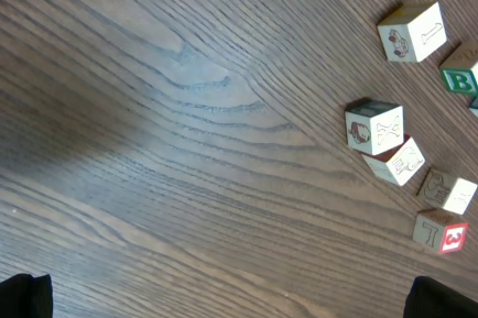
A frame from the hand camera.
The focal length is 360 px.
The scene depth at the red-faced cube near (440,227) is 32.9 cm.
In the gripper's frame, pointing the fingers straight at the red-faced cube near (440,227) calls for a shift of 20.9 cm right and 12.0 cm down.
